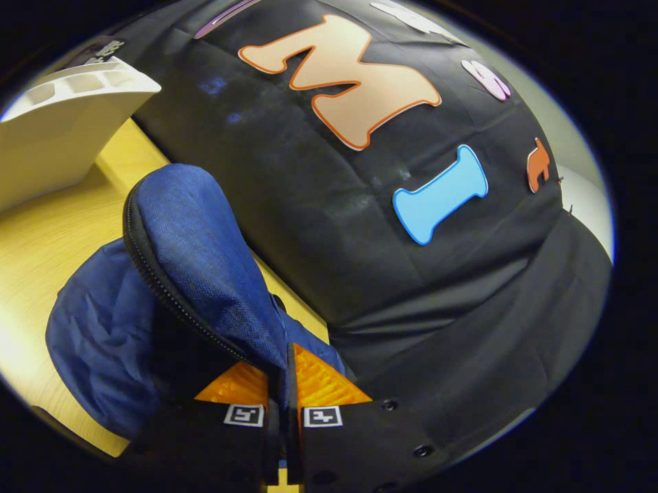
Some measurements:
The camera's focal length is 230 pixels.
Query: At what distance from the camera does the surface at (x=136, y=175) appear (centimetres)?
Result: 26.4 cm
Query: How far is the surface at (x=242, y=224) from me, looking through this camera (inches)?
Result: 18.7 in
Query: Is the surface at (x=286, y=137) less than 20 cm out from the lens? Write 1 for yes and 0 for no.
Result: 0
